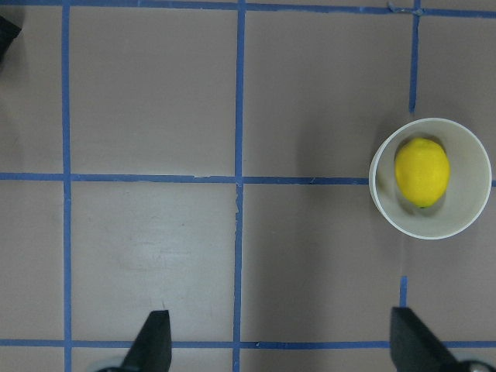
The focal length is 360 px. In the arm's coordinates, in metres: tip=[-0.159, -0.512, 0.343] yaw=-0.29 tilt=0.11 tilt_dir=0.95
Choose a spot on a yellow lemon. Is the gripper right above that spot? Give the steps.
Yellow lemon: pixel (421, 163)
Where the gripper would land: (252, 225)
Error right in the image ~ 0.214 m
Error up in the image ~ 0.081 m
Image right, in the arm's axes = (cos(yaw), sin(yaw)) = (cos(-0.29), sin(-0.29)) = (0.958, -0.286)
Image up, in the arm's axes = (-sin(yaw), cos(yaw)) = (0.286, 0.958)
Move = error right * image right + error up * image up = 0.214 * (0.958, -0.286) + 0.081 * (0.286, 0.958) = (0.228, 0.016) m
New position = tip + move = (-0.159, -0.512) + (0.228, 0.016) = (0.069, -0.496) m
Distance to move = sqrt(0.228**2 + 0.016**2) = 0.229 m
Lined up (within 0.02 m)? 0.229 >= 0.02, so no
